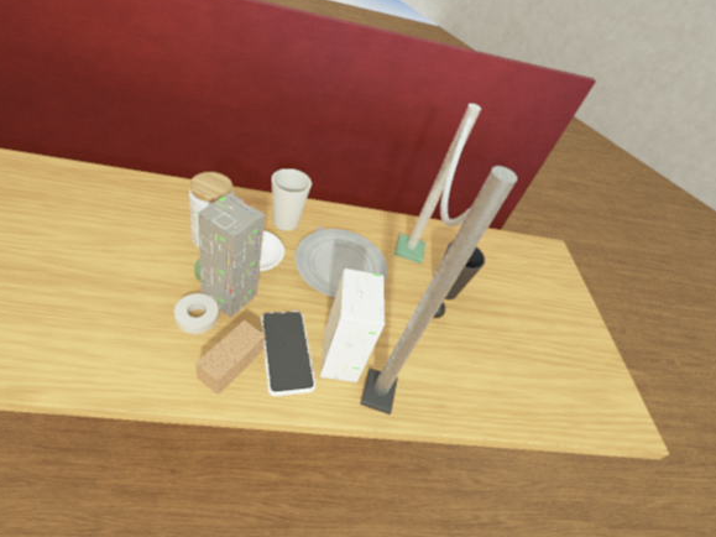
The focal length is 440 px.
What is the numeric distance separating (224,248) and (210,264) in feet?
0.21

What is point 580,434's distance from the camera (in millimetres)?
773

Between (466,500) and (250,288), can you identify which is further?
(466,500)

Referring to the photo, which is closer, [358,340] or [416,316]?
[416,316]

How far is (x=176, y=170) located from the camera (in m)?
1.29

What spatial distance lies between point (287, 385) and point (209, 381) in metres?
0.12

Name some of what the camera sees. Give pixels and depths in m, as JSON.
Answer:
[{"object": "cup", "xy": [287, 201], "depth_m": 0.867}, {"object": "phone", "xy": [287, 353], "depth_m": 0.735}, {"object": "box", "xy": [353, 326], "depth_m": 0.620}]

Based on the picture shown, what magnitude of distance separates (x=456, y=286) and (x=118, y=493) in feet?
3.67

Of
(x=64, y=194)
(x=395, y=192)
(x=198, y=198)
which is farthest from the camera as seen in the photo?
(x=395, y=192)

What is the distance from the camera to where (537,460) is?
159.9cm

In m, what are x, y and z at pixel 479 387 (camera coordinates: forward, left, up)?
(0.788, -0.216, -0.213)

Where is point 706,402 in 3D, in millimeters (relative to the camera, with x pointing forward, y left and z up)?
(1975, -1542, -593)

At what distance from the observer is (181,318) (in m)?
0.72

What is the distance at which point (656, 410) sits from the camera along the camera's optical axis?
6.170 feet

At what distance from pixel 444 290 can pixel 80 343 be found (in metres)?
0.56

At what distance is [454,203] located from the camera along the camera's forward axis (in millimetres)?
1411

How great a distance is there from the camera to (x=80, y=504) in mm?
1194

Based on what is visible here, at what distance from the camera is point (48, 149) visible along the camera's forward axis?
1.22m
